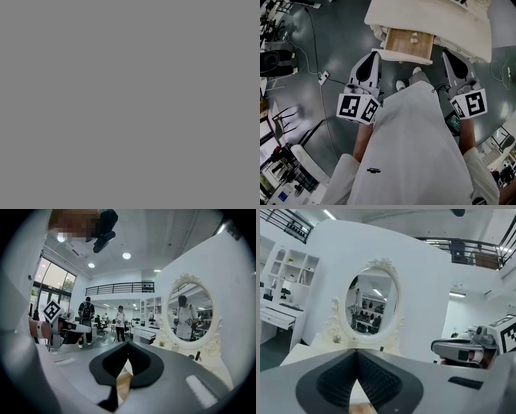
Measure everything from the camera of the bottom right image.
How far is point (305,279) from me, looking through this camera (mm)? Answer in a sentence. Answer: Measured from the camera, point (305,279) is 1494 millimetres away.
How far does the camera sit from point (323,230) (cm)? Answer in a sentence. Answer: From the lens, point (323,230) is about 203.8 centimetres away.
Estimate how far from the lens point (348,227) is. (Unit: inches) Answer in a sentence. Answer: In this image, the depth of point (348,227) is roughly 68.0 inches.
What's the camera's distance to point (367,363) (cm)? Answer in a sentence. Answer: In camera coordinates, point (367,363) has a depth of 8.9 centimetres.
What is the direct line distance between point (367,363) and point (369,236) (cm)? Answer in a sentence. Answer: Taking depth into account, point (367,363) and point (369,236) are 196.8 centimetres apart.
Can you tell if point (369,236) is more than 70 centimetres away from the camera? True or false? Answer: true
